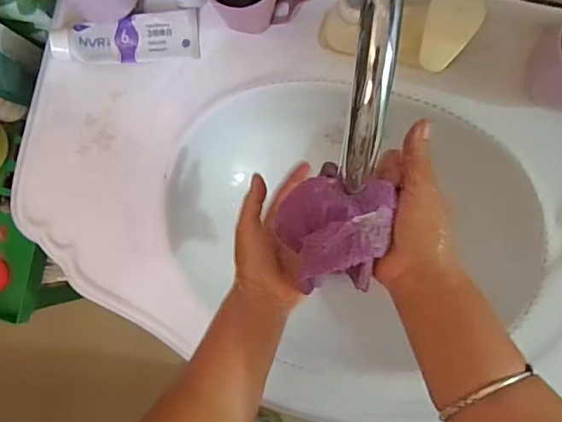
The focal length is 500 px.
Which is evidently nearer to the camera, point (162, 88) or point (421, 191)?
point (421, 191)

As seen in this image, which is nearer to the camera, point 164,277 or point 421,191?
point 421,191

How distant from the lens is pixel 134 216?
0.572 metres

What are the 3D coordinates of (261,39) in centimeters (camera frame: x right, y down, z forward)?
(-2.3, -19.0, 56.0)

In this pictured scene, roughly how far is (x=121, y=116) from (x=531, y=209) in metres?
0.460

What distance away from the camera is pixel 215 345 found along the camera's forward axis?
15.89 inches

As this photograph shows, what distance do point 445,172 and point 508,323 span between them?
0.171 meters

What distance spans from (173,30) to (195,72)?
54 mm

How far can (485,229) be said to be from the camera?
0.555 meters

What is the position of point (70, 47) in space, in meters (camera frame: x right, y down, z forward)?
(-0.241, -0.186, 0.553)

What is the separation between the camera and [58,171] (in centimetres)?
56.0

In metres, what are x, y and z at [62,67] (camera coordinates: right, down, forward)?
(-0.252, -0.165, 0.555)

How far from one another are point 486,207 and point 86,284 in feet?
1.483

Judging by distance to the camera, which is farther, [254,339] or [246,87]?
[246,87]

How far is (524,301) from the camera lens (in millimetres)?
545

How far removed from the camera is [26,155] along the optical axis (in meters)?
0.567

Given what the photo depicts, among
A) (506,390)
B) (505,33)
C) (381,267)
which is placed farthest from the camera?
(505,33)

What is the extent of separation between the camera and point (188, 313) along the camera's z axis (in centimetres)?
55.9

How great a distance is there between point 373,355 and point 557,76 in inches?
13.49

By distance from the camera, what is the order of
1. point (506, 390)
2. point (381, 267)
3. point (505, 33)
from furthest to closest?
point (505, 33) > point (381, 267) > point (506, 390)

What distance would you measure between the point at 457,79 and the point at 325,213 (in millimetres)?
312

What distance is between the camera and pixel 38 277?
654 millimetres

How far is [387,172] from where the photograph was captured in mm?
395
